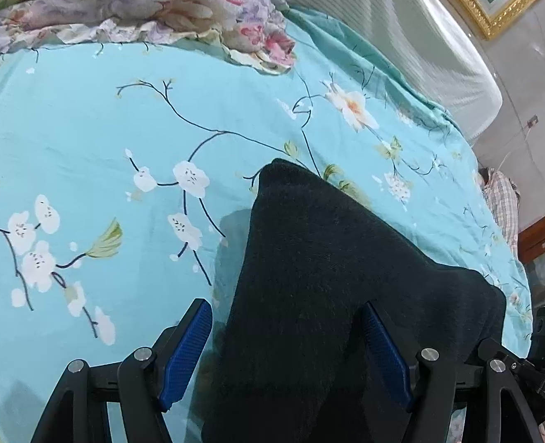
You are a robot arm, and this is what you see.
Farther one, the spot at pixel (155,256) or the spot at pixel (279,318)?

the spot at pixel (155,256)

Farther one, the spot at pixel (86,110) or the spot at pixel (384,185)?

the spot at pixel (384,185)

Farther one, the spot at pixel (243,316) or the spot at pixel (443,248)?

the spot at pixel (443,248)

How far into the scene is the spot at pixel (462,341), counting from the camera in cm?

12.1 centimetres

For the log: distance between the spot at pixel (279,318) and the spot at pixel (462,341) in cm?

13.0 centimetres

